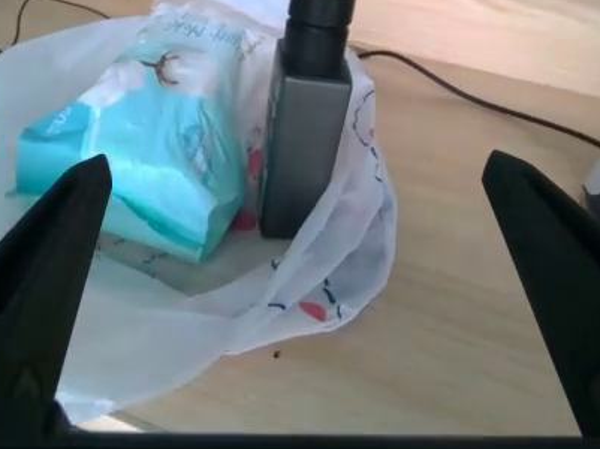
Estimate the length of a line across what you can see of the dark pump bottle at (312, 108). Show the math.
Physical span ≈ 3.6 cm
Endpoints: (270, 102), (346, 113)
Span in the image = √((346 − 270)² + (113 − 102)²) = 77 px
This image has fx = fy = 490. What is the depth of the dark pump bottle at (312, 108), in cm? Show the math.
Depth = focal length × physical span / span in the image = 490 × 3.6 / 77 = 22.9 cm
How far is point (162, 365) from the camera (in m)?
0.178
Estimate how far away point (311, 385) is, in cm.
22.3
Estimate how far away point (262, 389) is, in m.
0.219
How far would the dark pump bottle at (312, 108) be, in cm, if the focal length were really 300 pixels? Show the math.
Depth = focal length × physical span / span in the image = 300 × 3.6 / 77 = 14.0 cm
